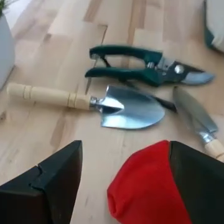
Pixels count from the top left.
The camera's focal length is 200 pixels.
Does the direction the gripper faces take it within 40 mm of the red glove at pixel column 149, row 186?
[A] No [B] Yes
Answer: A
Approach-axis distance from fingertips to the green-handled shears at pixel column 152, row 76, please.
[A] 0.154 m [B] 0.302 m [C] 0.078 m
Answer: A
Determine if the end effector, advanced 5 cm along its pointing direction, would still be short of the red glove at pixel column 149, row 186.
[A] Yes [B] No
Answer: B
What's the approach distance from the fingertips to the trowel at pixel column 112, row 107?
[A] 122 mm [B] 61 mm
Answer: A
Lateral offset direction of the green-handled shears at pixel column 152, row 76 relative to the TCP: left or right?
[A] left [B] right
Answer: B
